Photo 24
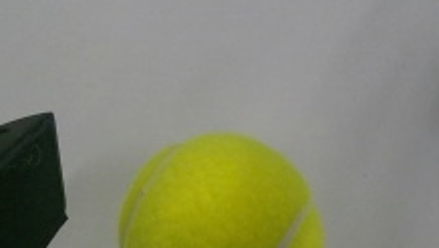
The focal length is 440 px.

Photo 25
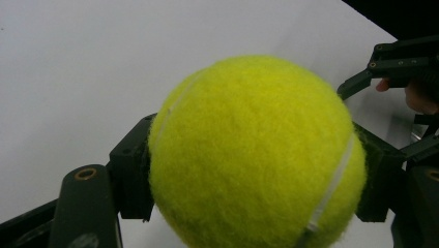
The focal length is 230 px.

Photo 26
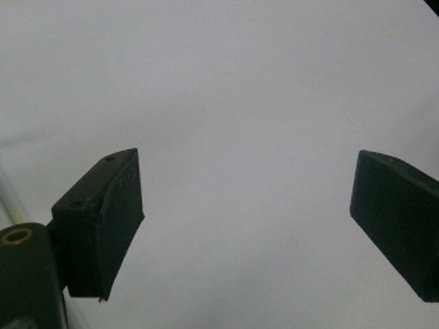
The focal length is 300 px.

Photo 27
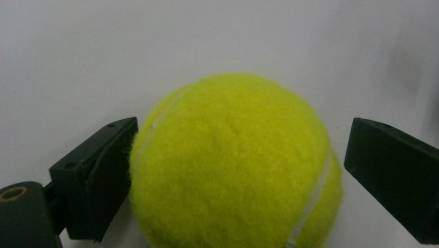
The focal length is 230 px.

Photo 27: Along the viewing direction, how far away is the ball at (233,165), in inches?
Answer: 1.8 inches
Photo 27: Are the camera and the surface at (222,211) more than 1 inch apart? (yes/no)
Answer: Yes
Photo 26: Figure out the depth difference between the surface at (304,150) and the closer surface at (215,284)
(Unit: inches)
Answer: 2.7 inches
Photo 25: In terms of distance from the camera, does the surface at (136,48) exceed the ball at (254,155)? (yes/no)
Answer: Yes
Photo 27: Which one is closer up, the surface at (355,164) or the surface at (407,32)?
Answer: The surface at (355,164)
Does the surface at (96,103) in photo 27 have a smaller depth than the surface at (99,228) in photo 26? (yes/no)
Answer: No
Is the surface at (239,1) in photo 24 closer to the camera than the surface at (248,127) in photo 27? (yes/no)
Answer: No
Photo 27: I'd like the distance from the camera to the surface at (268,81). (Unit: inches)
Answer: 5.4 inches
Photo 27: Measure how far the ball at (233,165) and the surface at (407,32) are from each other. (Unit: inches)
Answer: 8.7 inches
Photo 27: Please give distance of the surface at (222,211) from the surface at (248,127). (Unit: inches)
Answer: 0.7 inches
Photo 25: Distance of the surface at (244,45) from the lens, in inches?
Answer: 11.1 inches
